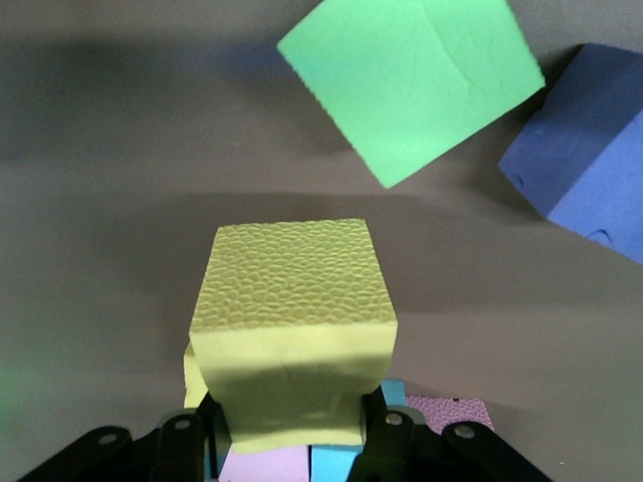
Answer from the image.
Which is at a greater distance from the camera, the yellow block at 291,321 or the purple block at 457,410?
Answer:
the purple block
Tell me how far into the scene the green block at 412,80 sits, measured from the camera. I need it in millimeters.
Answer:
115 mm
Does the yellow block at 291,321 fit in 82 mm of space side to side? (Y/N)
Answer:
Y
